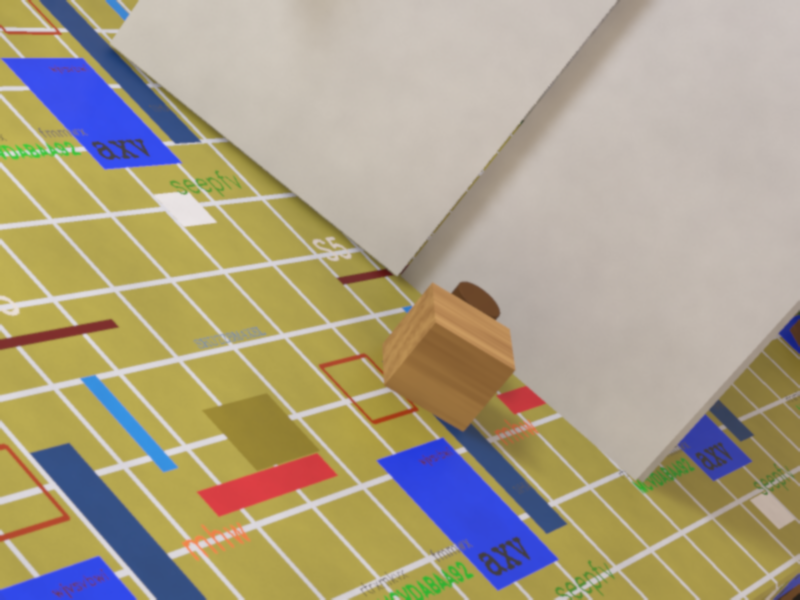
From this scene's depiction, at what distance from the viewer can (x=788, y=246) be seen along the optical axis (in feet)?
3.34

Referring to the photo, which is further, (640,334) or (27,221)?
(640,334)

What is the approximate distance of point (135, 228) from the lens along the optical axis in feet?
3.11

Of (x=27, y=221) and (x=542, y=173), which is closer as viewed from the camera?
(x=27, y=221)

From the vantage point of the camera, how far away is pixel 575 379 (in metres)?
1.07

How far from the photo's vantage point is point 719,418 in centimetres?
120.5

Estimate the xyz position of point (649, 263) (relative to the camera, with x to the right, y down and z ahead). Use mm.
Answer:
(122, -18, 1041)

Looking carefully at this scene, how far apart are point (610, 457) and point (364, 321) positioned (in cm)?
15.0

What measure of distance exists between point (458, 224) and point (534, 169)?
49 millimetres

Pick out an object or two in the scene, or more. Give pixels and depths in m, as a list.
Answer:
- block [447,357]: 0.974 m

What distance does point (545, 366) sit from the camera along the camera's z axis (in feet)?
3.52

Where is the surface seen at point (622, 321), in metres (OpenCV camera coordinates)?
(0.110, 0.011, 1.053)

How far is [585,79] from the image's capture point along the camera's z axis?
1.03m

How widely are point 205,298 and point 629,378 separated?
23.6cm

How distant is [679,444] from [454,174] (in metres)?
0.21

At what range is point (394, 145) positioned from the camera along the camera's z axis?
3.462ft

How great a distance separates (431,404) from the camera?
98.7 cm

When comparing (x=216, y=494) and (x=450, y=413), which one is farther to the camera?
(x=450, y=413)
